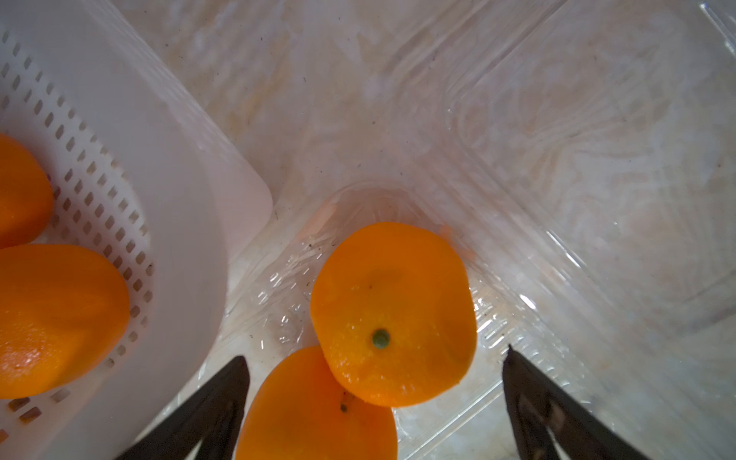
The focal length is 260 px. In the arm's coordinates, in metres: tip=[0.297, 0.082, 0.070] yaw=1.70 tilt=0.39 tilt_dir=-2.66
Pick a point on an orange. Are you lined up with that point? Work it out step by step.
Orange: at (392, 301)
Going straight down, the gripper lands at: (373, 366)
Error right in the image ≈ 0.007 m
Error up in the image ≈ 0.023 m
Image right, in the arm's axes = (cos(yaw), sin(yaw)) = (cos(1.70), sin(1.70)) = (-0.129, 0.992)
Image up, in the arm's axes = (-sin(yaw), cos(yaw)) = (-0.992, -0.129)
Move = error right · image right + error up · image up = 0.007 · (-0.129, 0.992) + 0.023 · (-0.992, -0.129) = (-0.024, 0.004) m
New position = tip + move = (0.297, 0.082) + (-0.024, 0.004) = (0.273, 0.086) m
Length of the move = √((-0.024)² + 0.004²) = 0.024 m
Lined up (within 0.02 m)? 0.024 ≥ 0.02, so no
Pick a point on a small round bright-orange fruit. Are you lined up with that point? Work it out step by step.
Small round bright-orange fruit: at (65, 309)
Going straight down, the gripper lands at: (373, 366)
Error right in the image ≈ -0.167 m
Error up in the image ≈ 0.005 m
Image right, in the arm's axes = (cos(yaw), sin(yaw)) = (cos(1.70), sin(1.70)) = (-0.129, 0.992)
Image up, in the arm's axes = (-sin(yaw), cos(yaw)) = (-0.992, -0.129)
Move = error right · image right + error up · image up = -0.167 · (-0.129, 0.992) + 0.005 · (-0.992, -0.129) = (0.017, -0.166) m
New position = tip + move = (0.297, 0.082) + (0.017, -0.166) = (0.314, -0.084) m
Length of the move = √(0.017² + (-0.166)²) = 0.167 m
Lined up (within 0.02 m)? 0.167 ≥ 0.02, so no
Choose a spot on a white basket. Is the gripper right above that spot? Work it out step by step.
White basket: at (111, 187)
Going straight down, the gripper lands at: (373, 366)
Error right in the image ≈ -0.187 m
Error up in the image ≈ 0.066 m
Image right, in the arm's axes = (cos(yaw), sin(yaw)) = (cos(1.70), sin(1.70)) = (-0.129, 0.992)
Image up, in the arm's axes = (-sin(yaw), cos(yaw)) = (-0.992, -0.129)
Move = error right · image right + error up · image up = -0.187 · (-0.129, 0.992) + 0.066 · (-0.992, -0.129) = (-0.041, -0.194) m
New position = tip + move = (0.297, 0.082) + (-0.041, -0.194) = (0.256, -0.112) m
Length of the move = √((-0.041)² + (-0.194)²) = 0.198 m
Lined up (within 0.02 m)? 0.198 ≥ 0.02, so no
